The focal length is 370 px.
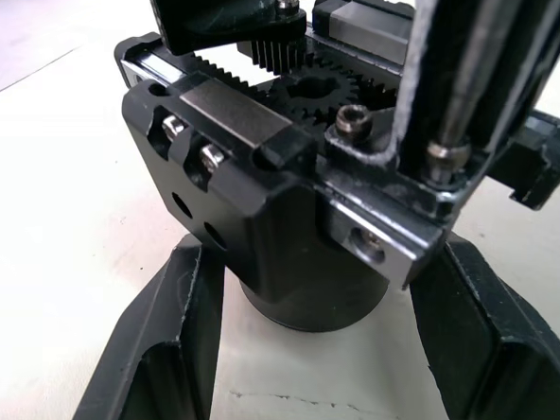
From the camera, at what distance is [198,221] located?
2.88 inches

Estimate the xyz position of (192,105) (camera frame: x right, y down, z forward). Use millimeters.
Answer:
(-16, -19, 68)

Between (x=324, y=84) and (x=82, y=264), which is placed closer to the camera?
(x=324, y=84)

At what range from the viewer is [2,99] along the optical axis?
0.218m

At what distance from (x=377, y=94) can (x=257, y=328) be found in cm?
7.0

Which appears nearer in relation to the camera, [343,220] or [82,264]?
[343,220]

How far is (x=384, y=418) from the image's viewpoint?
0.087m

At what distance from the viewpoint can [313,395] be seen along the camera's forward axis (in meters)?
0.091

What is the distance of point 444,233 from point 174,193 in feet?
0.167

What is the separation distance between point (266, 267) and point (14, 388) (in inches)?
3.14

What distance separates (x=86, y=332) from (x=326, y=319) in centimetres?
6.8

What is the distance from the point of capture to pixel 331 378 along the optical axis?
94mm

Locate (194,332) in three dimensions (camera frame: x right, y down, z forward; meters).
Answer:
(-0.015, 0.021, 0.064)

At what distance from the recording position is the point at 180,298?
6.5 centimetres

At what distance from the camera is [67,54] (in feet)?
0.859

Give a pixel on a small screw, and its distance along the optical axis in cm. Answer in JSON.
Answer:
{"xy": [447, 156], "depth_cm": 5.5}

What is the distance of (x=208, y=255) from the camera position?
7.4 centimetres

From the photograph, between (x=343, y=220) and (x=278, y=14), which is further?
(x=278, y=14)
